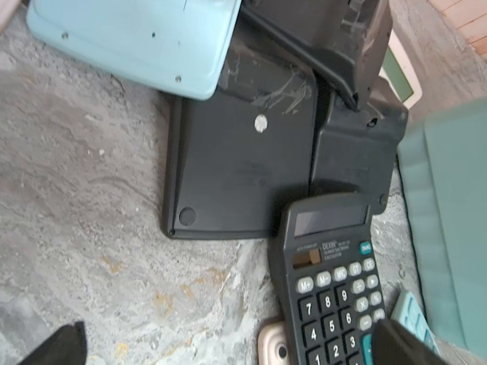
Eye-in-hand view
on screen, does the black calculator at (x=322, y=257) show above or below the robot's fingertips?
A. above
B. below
A
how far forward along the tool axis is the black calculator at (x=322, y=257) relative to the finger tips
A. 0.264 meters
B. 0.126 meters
B
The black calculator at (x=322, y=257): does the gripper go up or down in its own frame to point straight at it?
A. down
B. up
A
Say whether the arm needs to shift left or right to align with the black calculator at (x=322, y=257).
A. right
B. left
A
